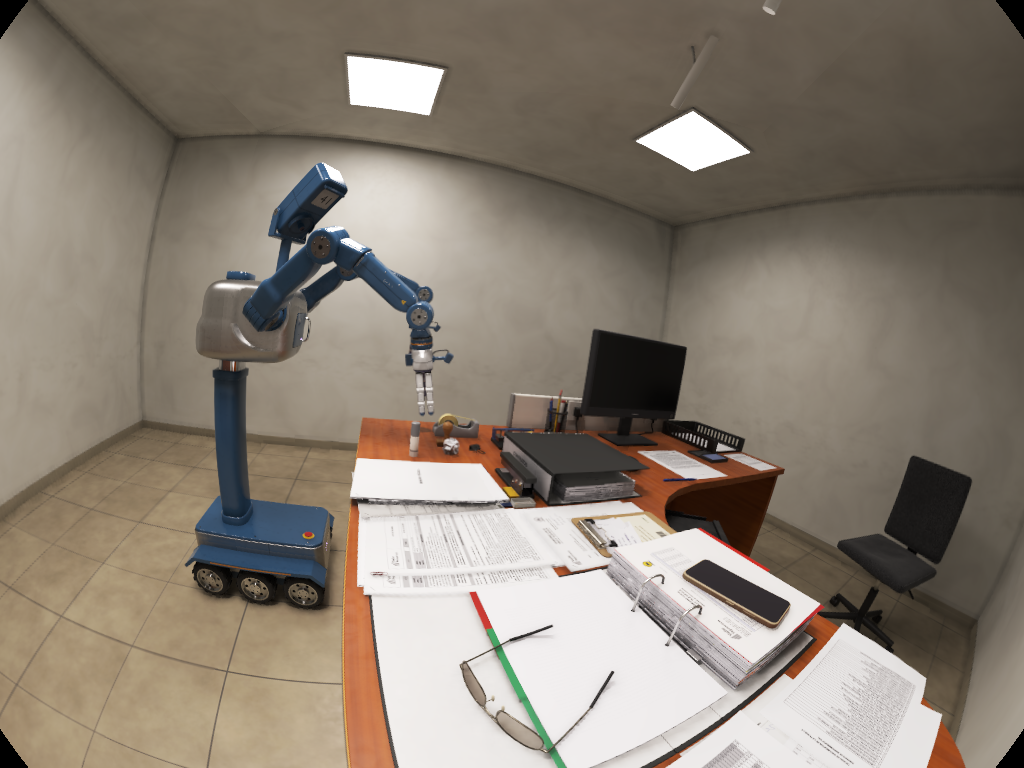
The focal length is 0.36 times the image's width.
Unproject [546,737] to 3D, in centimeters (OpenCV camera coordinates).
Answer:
(3.3, 33.7, 24.0)

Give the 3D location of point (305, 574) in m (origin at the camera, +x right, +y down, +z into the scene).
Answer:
(-0.744, 0.686, 1.076)

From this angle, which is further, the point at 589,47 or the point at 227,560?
the point at 589,47

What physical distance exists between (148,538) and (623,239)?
4310 millimetres

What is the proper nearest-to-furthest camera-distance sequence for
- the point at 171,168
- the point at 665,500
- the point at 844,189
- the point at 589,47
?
the point at 665,500 < the point at 589,47 < the point at 844,189 < the point at 171,168

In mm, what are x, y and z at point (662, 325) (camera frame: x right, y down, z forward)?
(1621, -630, 3754)

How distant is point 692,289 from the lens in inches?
132.85

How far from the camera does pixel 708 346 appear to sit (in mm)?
3162

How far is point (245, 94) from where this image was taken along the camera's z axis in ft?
4.95

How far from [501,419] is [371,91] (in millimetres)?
2796

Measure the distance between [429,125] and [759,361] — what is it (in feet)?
10.44

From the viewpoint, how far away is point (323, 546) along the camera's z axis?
1210 millimetres

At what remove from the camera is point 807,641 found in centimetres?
33.5

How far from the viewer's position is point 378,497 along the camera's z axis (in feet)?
2.22

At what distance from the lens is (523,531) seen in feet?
2.19

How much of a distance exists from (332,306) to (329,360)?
429mm

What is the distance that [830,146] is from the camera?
131.2 centimetres

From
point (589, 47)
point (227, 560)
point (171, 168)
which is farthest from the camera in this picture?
point (171, 168)

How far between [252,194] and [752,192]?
4.05 meters

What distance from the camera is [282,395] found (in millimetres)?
2618

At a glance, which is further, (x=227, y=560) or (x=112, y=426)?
(x=112, y=426)

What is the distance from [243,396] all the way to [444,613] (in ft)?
3.93
